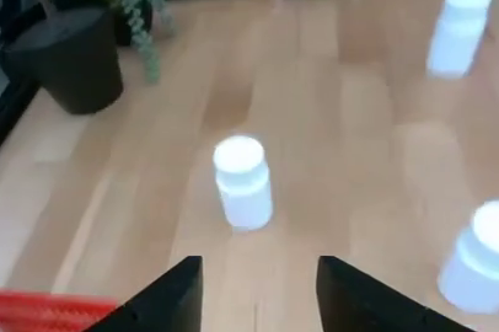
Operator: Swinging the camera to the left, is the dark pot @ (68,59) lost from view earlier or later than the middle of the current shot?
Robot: Later.
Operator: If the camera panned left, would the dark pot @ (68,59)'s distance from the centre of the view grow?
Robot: No.
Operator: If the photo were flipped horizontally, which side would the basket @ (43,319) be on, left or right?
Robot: Right.
